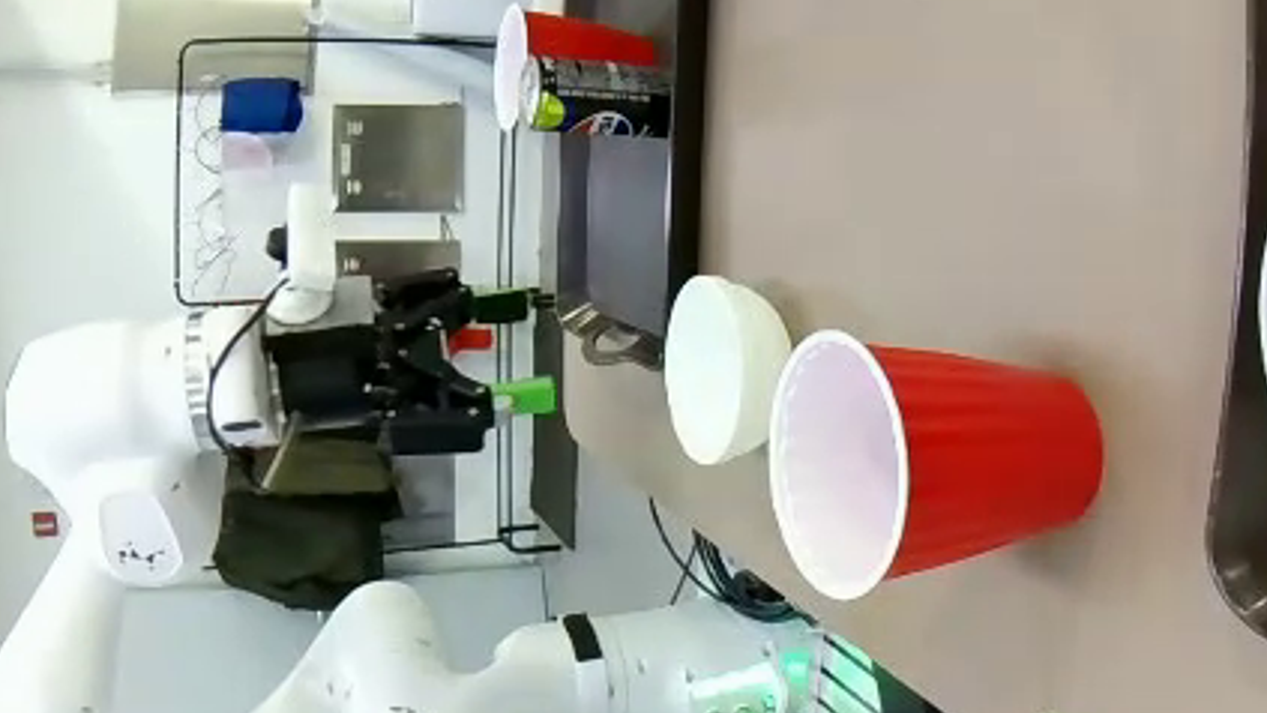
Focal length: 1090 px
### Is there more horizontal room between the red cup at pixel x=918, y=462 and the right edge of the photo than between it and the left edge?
No.

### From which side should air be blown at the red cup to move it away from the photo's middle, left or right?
Left.

